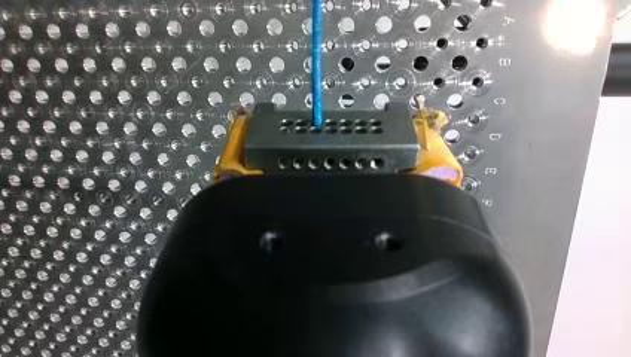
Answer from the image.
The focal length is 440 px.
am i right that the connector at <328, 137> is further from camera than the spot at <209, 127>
nope

